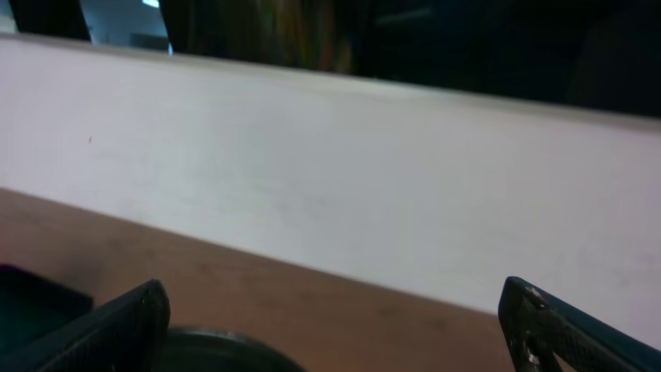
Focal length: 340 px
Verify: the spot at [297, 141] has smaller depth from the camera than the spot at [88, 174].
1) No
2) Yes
2)

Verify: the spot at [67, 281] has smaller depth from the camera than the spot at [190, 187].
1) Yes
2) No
1)

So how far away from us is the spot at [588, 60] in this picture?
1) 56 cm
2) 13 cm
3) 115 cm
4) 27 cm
1)

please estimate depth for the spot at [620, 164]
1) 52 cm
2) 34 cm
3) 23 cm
1)

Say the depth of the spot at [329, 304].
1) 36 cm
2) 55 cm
2)

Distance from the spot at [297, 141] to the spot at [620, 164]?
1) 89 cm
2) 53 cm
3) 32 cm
2)

